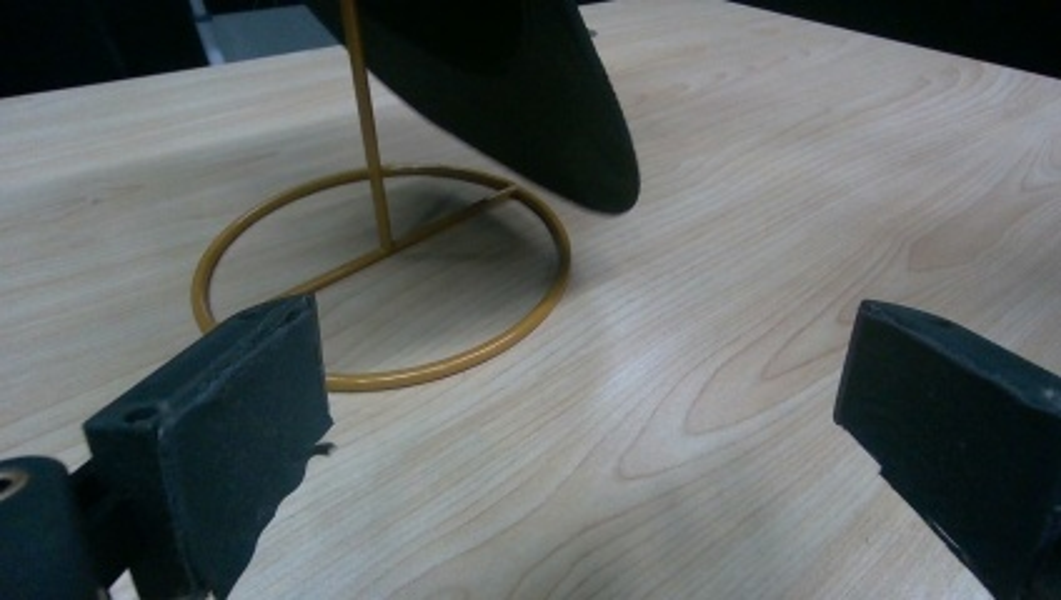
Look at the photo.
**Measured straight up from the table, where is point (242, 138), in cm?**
About 0.0 centimeters.

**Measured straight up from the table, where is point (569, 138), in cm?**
About 6.9 centimeters.

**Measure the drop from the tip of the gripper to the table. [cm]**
About 6.3 centimeters.

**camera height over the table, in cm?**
About 14.2 centimeters.

